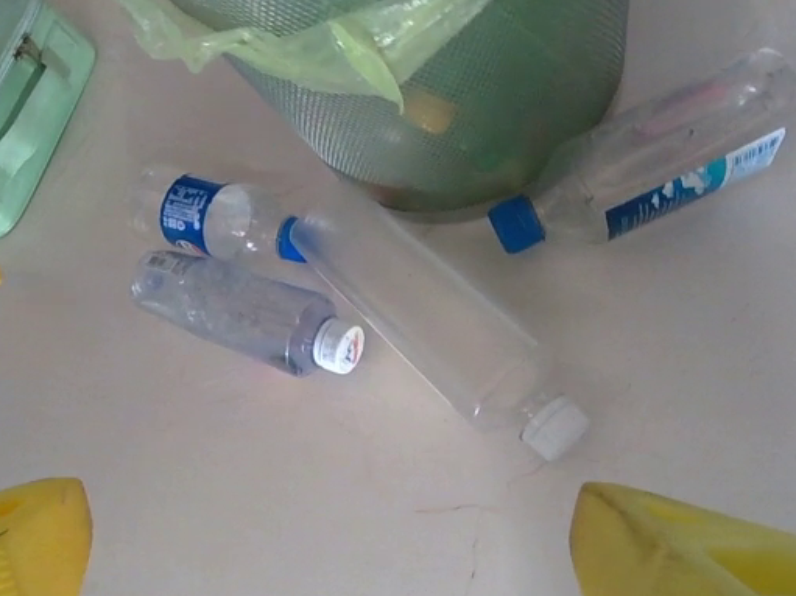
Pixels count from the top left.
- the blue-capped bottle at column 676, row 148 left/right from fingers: 0.18 meters to the right
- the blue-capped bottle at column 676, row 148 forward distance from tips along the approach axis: 0.24 meters
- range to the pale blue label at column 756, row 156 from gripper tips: 0.32 meters
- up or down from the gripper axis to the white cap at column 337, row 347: down
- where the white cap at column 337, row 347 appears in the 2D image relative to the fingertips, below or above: above
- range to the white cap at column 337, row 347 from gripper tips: 0.27 meters
